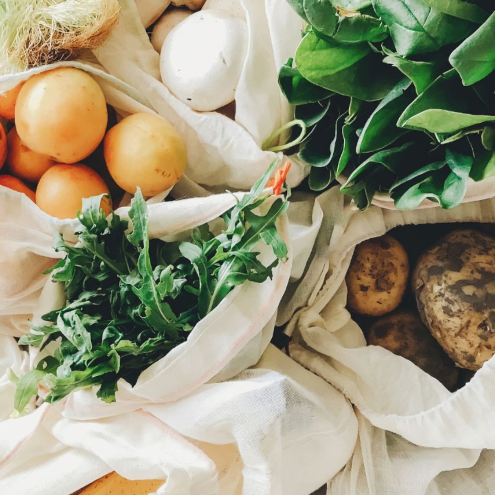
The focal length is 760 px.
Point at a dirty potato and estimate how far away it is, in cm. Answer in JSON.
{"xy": [413, 345], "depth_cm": 56.7}
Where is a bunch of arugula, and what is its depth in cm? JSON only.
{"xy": [141, 292], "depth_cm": 44.7}
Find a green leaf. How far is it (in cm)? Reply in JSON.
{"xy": [345, 68], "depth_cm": 47.2}
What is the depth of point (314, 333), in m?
0.542
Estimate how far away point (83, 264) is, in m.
0.476
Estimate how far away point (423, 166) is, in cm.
48.5
